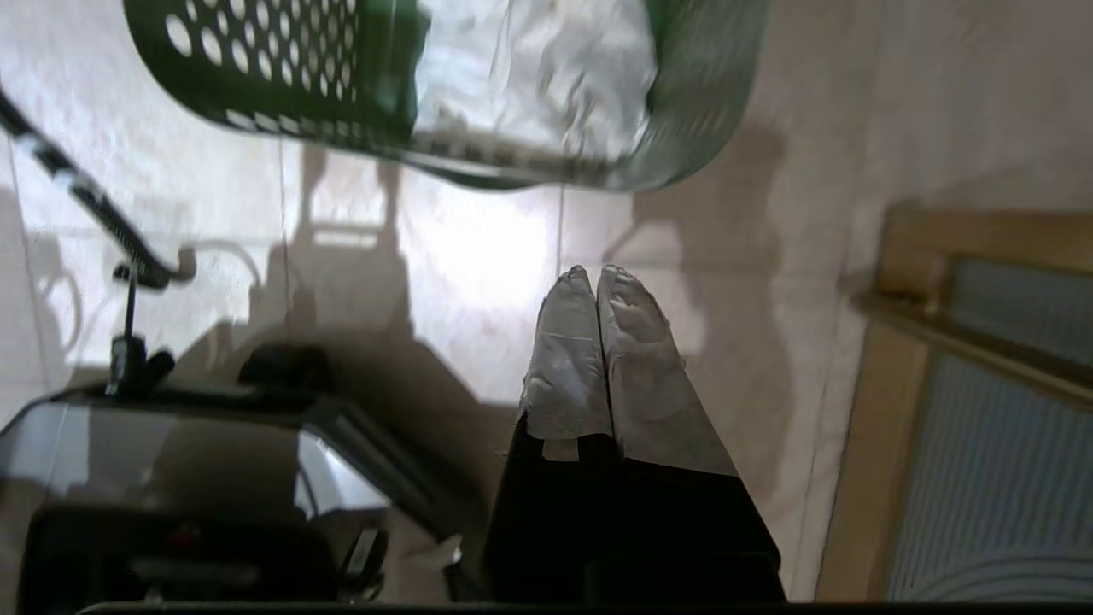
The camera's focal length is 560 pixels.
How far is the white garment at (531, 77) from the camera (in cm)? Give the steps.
Actual size ~ 25.2 cm
Opposite edges: (415, 76), (652, 80)
Size in pixels = sqrt((652 - 415)**2 + (80 - 76)**2) = 237 px
Distance = focal length * actual size / size in pixels = 560 * 25.2 / 237 = 59.5 cm
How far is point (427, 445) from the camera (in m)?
0.697
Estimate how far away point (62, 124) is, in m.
0.641
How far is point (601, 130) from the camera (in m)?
0.544
